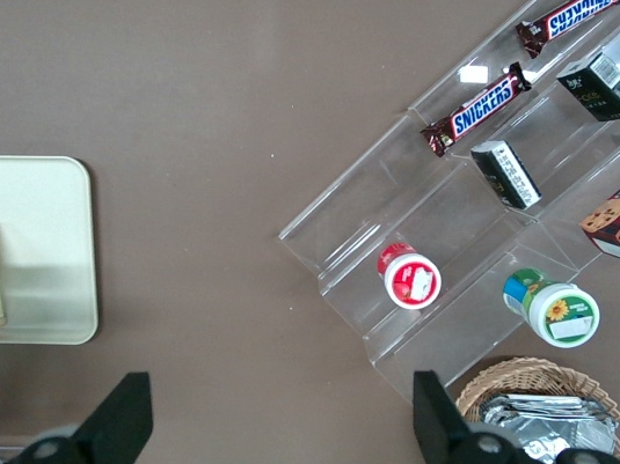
(1) Of the two, the spot at 537,278 and the spot at 45,229, which is closest to the camera?
Solution: the spot at 537,278
(2) Of the two, the spot at 162,260 and the spot at 592,169, which is closest to the camera?
Solution: the spot at 592,169
(3) Can you tell how far the spot at 338,138 is from the camera?
Solution: 59.0 cm
(4) What's the range from the camera to the spot at 26,243?
Solution: 62.7 cm
(5) Looking at this photo, what's the depth of the spot at 254,267?
Solution: 62.2 cm
